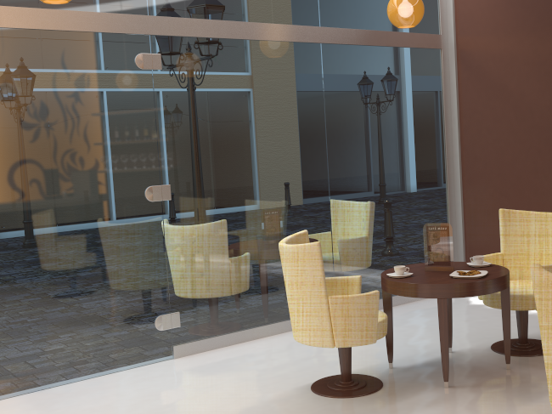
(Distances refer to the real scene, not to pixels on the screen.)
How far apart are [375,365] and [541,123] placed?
2913mm

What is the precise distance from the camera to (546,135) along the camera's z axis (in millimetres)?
6739

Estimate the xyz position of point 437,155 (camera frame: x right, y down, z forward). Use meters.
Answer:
(1.64, -0.53, 7.55)

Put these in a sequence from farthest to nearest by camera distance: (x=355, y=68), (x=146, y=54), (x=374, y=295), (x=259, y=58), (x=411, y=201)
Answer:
(x=411, y=201) → (x=355, y=68) → (x=259, y=58) → (x=146, y=54) → (x=374, y=295)

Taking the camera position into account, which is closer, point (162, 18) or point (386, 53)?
point (162, 18)

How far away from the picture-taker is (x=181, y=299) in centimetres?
598

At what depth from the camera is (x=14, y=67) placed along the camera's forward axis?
5.22 metres

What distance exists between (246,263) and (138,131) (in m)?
1.42

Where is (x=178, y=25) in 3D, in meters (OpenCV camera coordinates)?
(-0.75, -1.40, 5.89)

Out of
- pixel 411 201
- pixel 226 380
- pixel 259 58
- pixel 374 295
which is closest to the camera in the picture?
pixel 374 295

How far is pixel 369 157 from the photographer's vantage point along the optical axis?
277 inches

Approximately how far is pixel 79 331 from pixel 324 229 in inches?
91.7

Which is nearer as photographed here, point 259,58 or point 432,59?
point 259,58

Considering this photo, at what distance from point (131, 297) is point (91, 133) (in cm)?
125

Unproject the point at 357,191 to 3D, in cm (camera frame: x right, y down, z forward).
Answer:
(75, -14, 696)

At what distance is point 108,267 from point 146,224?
17.0 inches

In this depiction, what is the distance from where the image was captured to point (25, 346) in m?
5.32

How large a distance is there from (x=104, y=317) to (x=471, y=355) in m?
2.71

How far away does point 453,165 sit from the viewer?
25.2 ft

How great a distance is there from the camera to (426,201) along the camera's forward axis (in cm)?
748

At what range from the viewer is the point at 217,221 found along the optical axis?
6.14 meters

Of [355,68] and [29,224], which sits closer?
[29,224]

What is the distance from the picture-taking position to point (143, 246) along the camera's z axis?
5.79 m
